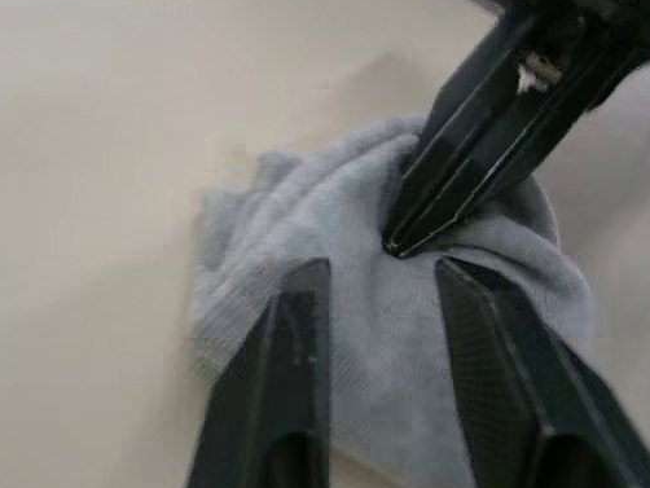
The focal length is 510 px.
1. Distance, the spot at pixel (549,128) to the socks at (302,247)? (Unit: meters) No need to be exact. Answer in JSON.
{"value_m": 0.07}
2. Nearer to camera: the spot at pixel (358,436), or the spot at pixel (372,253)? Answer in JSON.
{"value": "spot at pixel (358,436)"}
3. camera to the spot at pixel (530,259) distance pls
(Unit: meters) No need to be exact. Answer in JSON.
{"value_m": 0.12}
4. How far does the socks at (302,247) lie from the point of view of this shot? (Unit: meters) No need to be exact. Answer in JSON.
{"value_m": 0.11}
